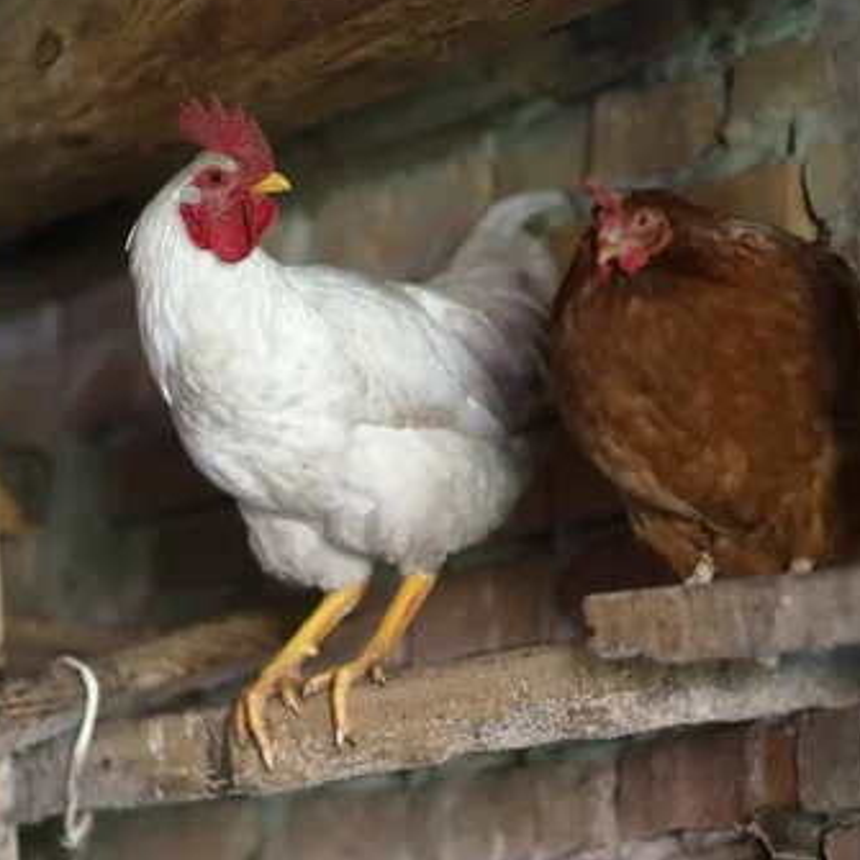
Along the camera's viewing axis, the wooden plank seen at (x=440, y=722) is 220.4 cm out.
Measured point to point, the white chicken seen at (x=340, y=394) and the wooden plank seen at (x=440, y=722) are 28.6 cm apart.
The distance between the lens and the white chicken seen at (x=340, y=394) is 232.4 cm.
